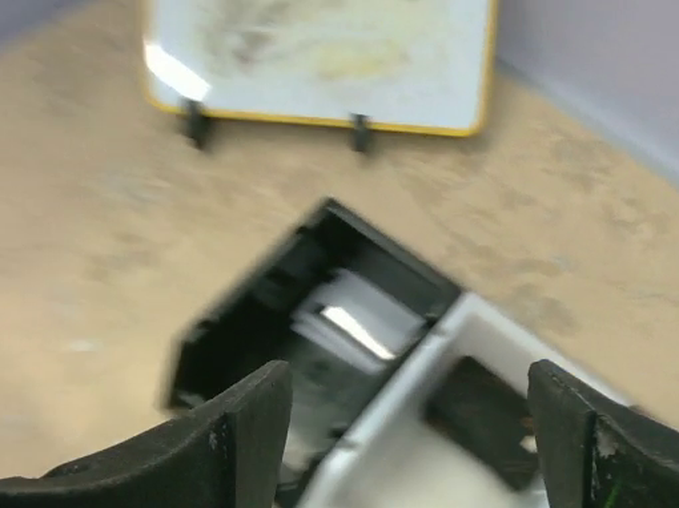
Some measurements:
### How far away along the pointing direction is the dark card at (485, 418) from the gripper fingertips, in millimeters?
94 millimeters

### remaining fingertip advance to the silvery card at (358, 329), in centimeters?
16.1 centimeters

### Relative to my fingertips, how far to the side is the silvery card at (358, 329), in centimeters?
4.0 centimeters to the left

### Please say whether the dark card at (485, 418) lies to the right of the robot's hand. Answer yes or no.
yes

